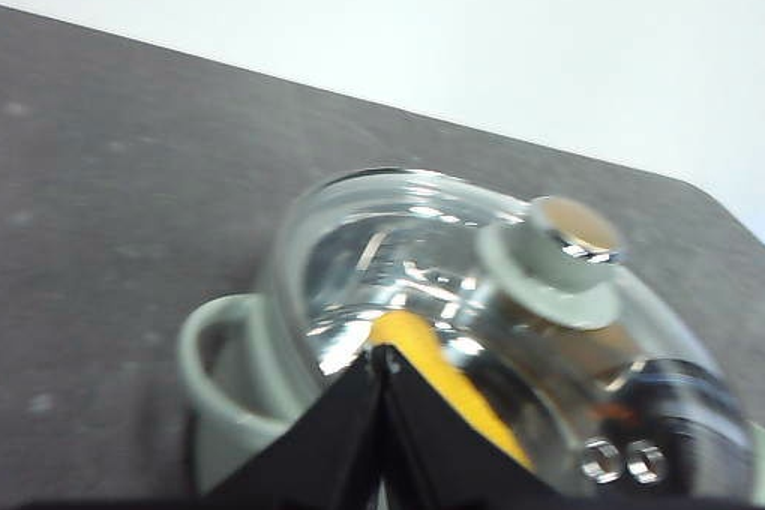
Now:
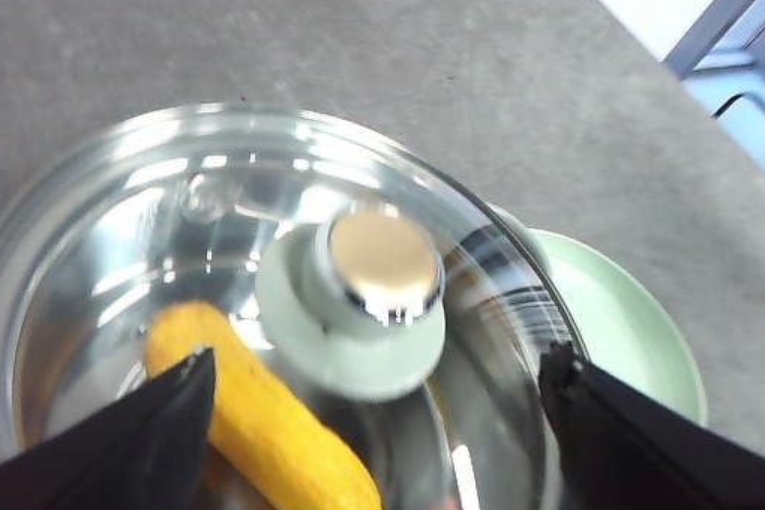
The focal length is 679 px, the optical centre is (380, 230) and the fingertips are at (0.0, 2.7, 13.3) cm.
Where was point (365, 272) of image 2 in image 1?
[567, 230]
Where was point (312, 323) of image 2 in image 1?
[519, 269]
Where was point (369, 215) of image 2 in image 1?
[572, 207]
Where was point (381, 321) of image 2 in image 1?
[576, 259]
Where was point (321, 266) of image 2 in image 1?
[535, 220]
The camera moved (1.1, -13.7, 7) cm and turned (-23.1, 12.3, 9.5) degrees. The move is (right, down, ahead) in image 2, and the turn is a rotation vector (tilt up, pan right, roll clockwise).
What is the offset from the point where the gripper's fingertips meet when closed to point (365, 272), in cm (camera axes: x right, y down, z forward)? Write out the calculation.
Match in image 1: (567, 230)
Lens distortion: small
Corrected for the turn = (567, 230) rotated by (23.1, -12.3, -9.5) degrees = (399, -76)
Parallax in y = -76 − 272 = -348 px
Pixels from centre = -76 − 230 = -306 px
Depth = (focal length × move down − pixels from centre × move ahead) ÷ parallax = (679 × (-13.7) − (-306) × 7) ÷ (-348) = (-9302.3 − (-2142)) ÷ (-348) = -7160.3 ÷ (-348) = 20.6 cm
Right of the camera = (x − centre x) × depth ÷ focal length = (365 − 380) × 20.6 ÷ 679 = -0.5 cm
Down from the camera = (y − centre y) × depth ÷ focal length = (272 − 230) × 20.6 ÷ 679 = 1.3 cm
From the fingertips = (right, down, depth) − fingertips = (-0.5, 1.3, 20.6) − (0.0, 2.7, 13.3) = (-0.5, -1.4, 7.3) cm
Between the fingers? no
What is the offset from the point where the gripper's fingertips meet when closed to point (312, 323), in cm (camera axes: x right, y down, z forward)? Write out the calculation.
Match in image 1: (519, 269)
Lens distortion: small
Corrected for the turn = (519, 269) rotated by (23.1, -12.3, -9.5) degrees = (355, -25)
Parallax in y = -25 − 323 = -348 px
Pixels from centre = -25 − 230 = -255 px
Depth = (focal length × move down − pixels from centre × move ahead) ÷ parallax = (679 × (-13.7) − (-255) × 7) ÷ (-348) = (-9302.3 − (-1785)) ÷ (-348) = -7517.3 ÷ (-348) = 21.6 cm
Right of the camera = (x − centre x) × depth ÷ focal length = (312 − 380) × 21.6 ÷ 679 = -2.2 cm
Down from the camera = (y − centre y) × depth ÷ focal length = (323 − 230) × 21.6 ÷ 679 = 3.0 cm
From the fingertips = (right, down, depth) − fingertips = (-2.2, 3.0, 21.6) − (0.0, 2.7, 13.3) = (-2.2, 0.3, 8.3) cm
Between the fingers? no
